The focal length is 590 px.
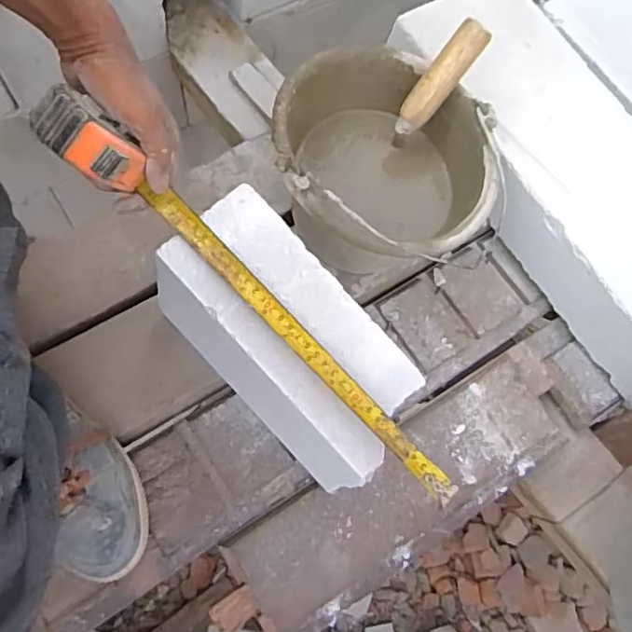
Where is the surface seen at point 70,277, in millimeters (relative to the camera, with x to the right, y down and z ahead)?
(-282, -44, 673)

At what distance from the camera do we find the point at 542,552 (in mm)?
2417

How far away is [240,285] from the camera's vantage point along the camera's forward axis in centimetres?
46.4

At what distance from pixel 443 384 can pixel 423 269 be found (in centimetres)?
15.2

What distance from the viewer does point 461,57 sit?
0.608 metres

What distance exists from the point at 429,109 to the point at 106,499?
0.518 metres

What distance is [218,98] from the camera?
892 millimetres

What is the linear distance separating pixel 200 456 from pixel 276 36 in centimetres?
80.3

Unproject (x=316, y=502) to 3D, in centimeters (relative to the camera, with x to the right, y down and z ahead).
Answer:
(0.1, 20.8, 65.1)

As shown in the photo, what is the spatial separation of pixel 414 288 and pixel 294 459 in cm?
26.7

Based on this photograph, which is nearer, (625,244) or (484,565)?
(625,244)

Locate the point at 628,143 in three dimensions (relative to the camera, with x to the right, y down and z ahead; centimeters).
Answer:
(39.5, -21.9, 74.1)

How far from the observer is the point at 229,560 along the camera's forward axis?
0.620 meters

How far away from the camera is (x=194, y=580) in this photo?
7.721 feet

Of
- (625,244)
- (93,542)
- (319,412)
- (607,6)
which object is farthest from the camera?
(607,6)

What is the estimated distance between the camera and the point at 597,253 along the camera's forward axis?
0.682m

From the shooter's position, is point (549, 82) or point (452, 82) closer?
point (452, 82)

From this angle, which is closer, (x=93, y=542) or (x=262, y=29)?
(x=93, y=542)

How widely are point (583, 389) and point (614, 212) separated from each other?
22.0cm

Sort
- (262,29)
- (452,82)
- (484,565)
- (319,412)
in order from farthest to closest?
(484,565), (262,29), (452,82), (319,412)

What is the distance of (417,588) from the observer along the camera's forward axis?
2304mm

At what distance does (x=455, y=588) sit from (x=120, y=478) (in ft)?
6.837

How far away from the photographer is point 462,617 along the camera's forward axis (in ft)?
7.601
